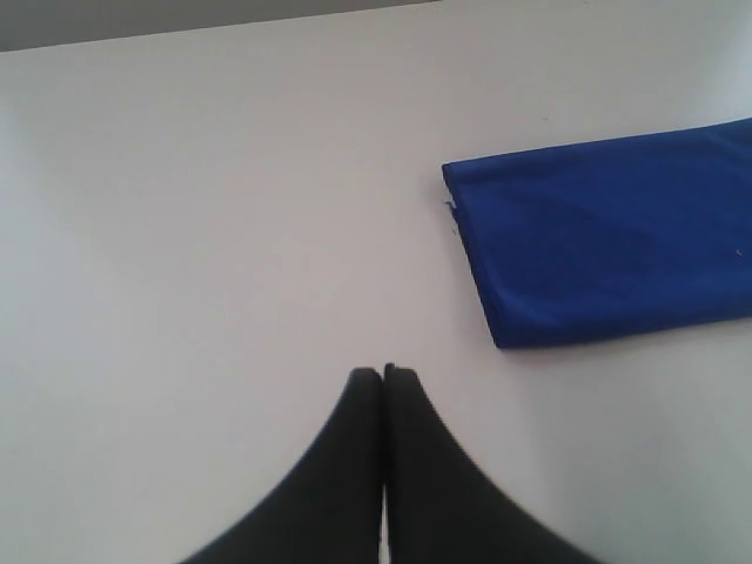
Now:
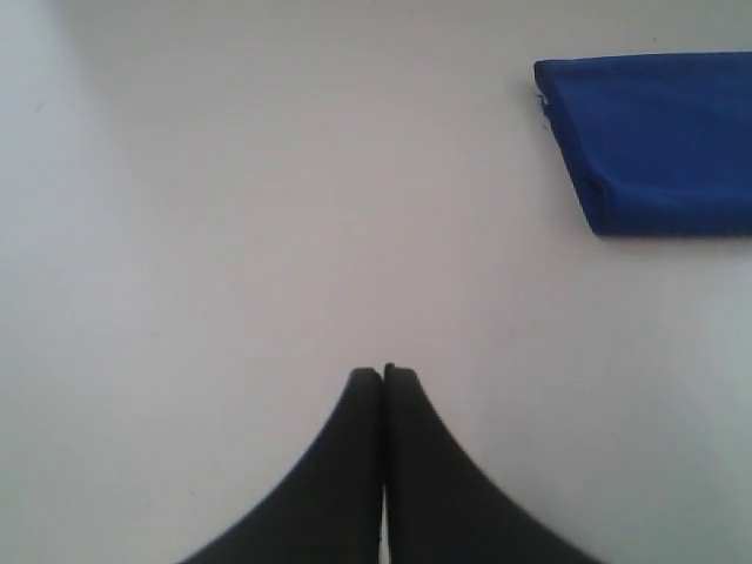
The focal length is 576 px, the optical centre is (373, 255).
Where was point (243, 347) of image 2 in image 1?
[228, 501]
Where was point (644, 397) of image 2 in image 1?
[535, 503]
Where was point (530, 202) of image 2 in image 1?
[445, 317]
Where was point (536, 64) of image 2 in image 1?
[443, 166]
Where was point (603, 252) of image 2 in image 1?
[503, 364]
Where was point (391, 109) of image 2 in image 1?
[322, 222]
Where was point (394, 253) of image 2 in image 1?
[339, 386]
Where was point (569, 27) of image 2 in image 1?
[469, 105]
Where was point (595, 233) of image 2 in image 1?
[496, 345]
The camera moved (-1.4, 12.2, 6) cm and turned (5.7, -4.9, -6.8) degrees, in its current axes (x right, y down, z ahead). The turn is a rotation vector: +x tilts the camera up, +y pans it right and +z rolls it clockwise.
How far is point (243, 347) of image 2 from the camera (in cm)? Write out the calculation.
Match in image 1: (228, 501)
Lens distortion: small
With the camera's turn undone = (228, 501) rotated by (-5.7, 4.9, 6.8) degrees = (242, 549)
Shift in y = 549 - 347 = 202 px
Pixels from centre = 549 - 255 = 294 px
Depth = (focal length × move down - pixels from centre × move ahead) / shift = (576 × 12.2 - 294 × 6) / 202 = (7027.2 - 1764) / 202 = 5263.2 / 202 = 26.1 cm
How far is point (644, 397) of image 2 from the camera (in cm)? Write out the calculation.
Match in image 1: (535, 503)
Lens distortion: small
With the camera's turn undone = (535, 503) rotated by (-5.7, 4.9, 6.8) degrees = (563, 604)
Shift in y = 604 - 397 = 207 px
Pixels from centre = 604 - 255 = 349 px
Depth = (focal length × move down - pixels from centre × move ahead) / shift = (576 × 12.2 - 349 × 6) / 207 = (7027.2 - 2094) / 207 = 4933.2 / 207 = 23.8 cm
